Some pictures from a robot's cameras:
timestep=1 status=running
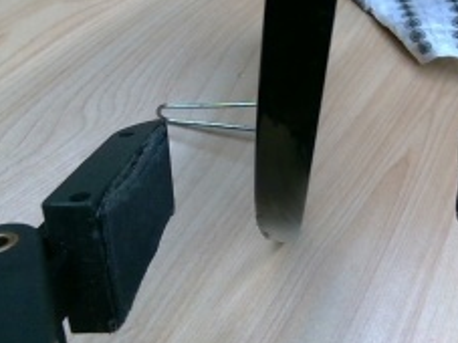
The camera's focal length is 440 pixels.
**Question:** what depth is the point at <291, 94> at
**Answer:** That's 0.102 m.

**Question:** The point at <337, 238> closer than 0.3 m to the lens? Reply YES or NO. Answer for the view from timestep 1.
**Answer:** YES

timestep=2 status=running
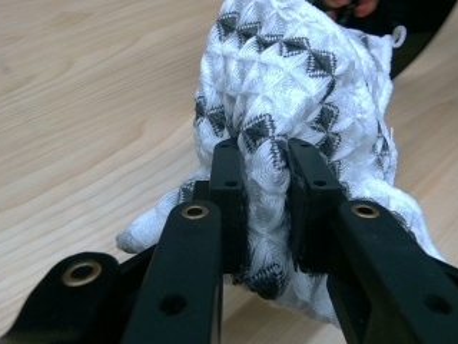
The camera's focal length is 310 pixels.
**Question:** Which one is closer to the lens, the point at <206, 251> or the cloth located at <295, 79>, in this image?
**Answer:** The point at <206, 251> is closest.

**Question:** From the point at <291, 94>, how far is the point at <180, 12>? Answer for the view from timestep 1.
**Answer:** It comes to 0.221 m.

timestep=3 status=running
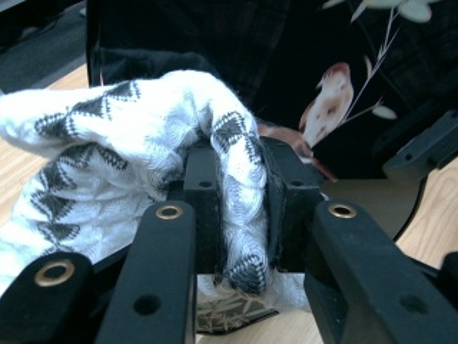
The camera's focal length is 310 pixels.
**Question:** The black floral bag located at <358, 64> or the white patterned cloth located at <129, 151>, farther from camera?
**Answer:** Looks like the black floral bag.

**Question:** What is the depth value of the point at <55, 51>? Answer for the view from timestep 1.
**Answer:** About 0.265 m.

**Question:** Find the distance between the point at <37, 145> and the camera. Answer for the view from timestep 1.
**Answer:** Around 0.228 m.

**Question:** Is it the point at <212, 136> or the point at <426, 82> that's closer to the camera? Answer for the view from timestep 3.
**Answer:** The point at <212, 136>, I think.

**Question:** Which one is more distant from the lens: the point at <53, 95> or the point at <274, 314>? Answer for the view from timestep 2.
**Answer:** The point at <53, 95> sits farther back.

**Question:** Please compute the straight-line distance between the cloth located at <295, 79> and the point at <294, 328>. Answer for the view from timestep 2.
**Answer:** About 0.133 m, straight-line.

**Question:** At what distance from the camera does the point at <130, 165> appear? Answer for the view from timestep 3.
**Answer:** It's roughly 0.092 m from the lens.

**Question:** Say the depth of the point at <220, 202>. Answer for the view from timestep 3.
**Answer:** Maybe 0.086 m.

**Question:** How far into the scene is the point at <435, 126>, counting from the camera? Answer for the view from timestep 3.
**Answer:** Around 0.148 m.

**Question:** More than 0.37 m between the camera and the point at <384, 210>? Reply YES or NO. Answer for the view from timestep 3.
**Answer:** NO

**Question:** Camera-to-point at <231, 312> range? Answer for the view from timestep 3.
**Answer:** It's roughly 0.203 m from the lens.

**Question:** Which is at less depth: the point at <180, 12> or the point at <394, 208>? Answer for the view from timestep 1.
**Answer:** Looks like the point at <394, 208>.

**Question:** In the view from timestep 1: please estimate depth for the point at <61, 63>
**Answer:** It's 0.261 m away.

